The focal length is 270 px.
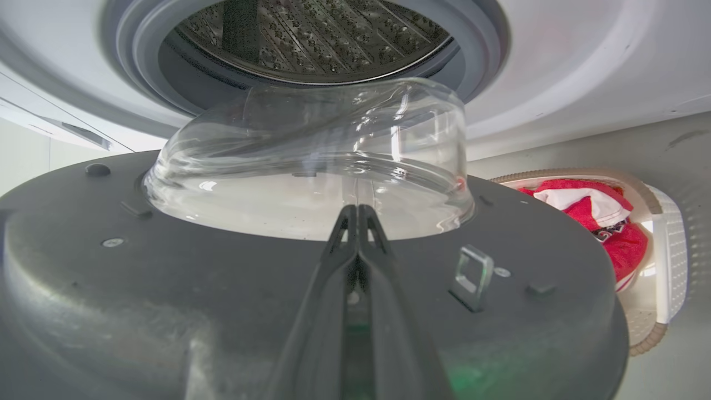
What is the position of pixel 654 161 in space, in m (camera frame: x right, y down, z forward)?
(0.448, -0.051, 0.384)

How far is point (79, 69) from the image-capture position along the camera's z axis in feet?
0.65

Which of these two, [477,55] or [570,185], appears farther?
[570,185]

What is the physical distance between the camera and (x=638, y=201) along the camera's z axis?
332 millimetres

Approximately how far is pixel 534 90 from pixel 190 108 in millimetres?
356

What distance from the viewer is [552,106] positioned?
0.28m

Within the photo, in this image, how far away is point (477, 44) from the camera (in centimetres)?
19.4

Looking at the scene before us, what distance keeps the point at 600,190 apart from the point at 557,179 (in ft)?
0.18

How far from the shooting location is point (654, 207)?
1.051 feet

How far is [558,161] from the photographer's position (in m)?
0.47

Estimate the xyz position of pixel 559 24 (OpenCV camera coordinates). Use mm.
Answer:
(132, -110, 169)

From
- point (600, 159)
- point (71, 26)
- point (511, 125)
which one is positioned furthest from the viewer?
point (600, 159)

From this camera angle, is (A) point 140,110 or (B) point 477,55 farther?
(A) point 140,110

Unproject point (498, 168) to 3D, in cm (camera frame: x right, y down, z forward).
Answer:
(29.7, -5.7, 55.4)

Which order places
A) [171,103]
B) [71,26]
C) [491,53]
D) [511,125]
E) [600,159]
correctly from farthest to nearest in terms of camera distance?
1. [600,159]
2. [511,125]
3. [171,103]
4. [491,53]
5. [71,26]

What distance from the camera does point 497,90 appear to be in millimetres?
264

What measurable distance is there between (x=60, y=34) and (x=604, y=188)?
1.790 feet

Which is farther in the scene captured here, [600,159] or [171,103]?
[600,159]

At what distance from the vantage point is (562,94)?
0.26 meters

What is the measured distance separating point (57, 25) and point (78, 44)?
2.0 cm

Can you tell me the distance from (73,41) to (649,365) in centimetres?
77.0

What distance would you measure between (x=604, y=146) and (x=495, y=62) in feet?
1.19

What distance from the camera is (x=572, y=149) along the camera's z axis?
451 millimetres
